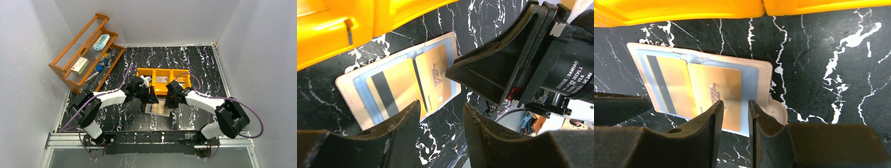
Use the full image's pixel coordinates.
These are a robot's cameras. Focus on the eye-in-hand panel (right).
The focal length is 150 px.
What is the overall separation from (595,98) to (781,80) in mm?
158

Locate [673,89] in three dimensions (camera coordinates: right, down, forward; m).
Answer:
(-0.085, 0.005, 0.186)

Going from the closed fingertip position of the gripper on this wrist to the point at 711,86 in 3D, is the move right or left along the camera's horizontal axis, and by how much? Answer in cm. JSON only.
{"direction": "left", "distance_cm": 2.5}

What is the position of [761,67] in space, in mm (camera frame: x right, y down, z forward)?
(17, -15, 134)

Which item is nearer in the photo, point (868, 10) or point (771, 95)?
point (868, 10)

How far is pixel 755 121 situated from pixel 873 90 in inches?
3.93

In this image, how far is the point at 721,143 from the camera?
22.8 centimetres

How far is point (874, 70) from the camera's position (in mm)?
110

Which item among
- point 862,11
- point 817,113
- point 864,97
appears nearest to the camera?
point 862,11

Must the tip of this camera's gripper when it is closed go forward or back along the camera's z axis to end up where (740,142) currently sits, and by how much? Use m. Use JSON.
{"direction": "forward", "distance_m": 0.062}

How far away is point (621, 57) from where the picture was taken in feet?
0.627

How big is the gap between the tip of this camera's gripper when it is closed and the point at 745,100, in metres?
0.015

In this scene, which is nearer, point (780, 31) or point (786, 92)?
point (780, 31)

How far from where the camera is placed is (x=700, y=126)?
3.23 inches

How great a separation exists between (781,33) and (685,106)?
5.82 inches

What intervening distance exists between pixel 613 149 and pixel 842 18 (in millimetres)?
128

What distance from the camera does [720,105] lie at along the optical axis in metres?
0.140

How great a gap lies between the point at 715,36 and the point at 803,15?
2.84 inches

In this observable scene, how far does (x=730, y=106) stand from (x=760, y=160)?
0.101 m

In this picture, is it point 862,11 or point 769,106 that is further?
point 769,106

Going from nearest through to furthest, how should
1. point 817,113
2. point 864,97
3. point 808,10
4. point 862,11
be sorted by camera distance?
point 808,10 < point 862,11 < point 864,97 < point 817,113

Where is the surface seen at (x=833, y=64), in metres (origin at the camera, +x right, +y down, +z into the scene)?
(0.070, -0.016, 0.116)

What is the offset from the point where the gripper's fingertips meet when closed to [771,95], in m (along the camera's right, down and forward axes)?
(0.036, -0.008, 0.001)

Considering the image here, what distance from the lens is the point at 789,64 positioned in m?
0.127

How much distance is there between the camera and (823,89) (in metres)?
0.130

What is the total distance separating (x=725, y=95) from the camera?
0.163 meters

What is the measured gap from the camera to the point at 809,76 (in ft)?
0.419
